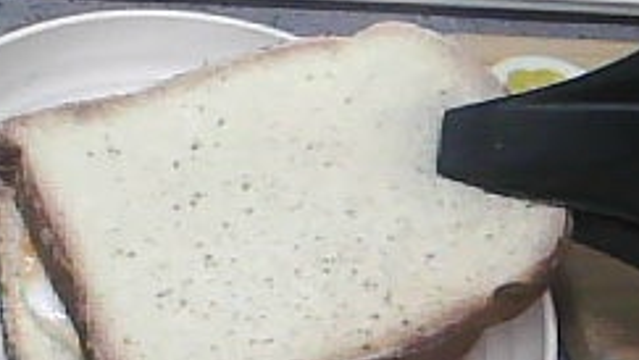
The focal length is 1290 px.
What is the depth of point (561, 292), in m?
0.40
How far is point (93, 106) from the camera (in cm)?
33.8
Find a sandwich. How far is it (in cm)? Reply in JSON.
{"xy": [237, 258], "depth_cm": 31.9}
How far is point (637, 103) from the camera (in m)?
0.32
